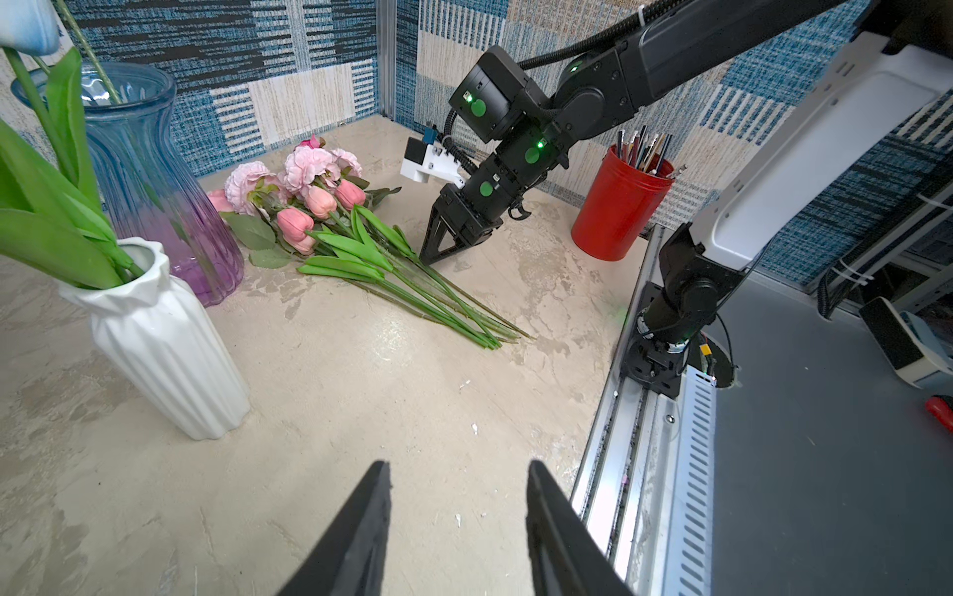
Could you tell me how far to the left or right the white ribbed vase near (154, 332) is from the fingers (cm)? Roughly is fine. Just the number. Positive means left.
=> +20
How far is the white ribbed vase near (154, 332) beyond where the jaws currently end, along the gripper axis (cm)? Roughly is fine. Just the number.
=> 12
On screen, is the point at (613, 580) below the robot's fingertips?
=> yes
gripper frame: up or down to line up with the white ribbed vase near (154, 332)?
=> down
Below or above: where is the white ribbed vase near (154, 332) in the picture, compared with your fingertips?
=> above
